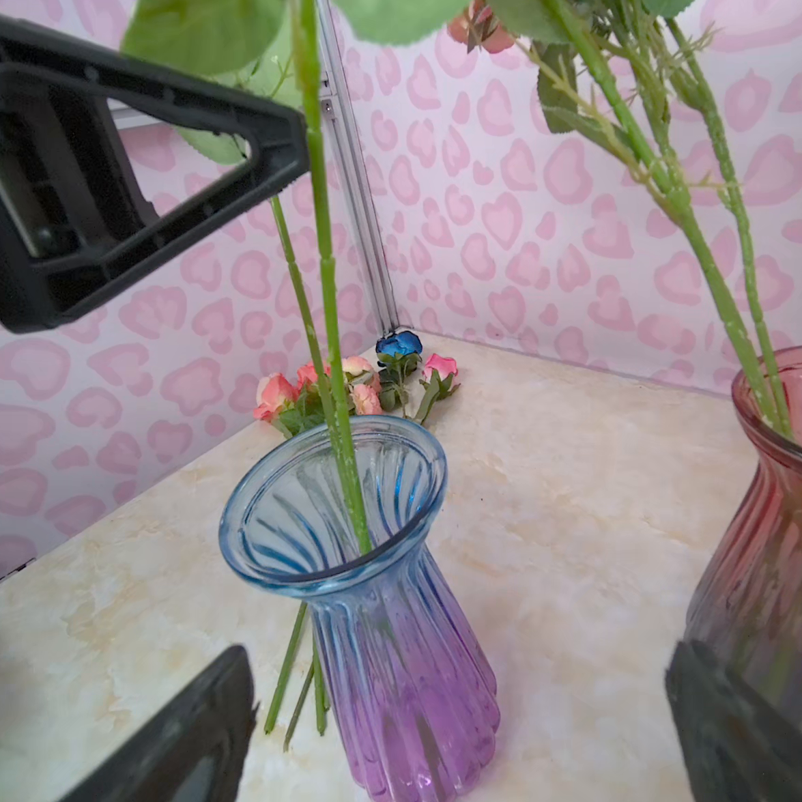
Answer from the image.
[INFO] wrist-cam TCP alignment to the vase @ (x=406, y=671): 2.7 cm to the left, then 12.2 cm down
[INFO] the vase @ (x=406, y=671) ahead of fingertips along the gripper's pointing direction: 8.6 cm
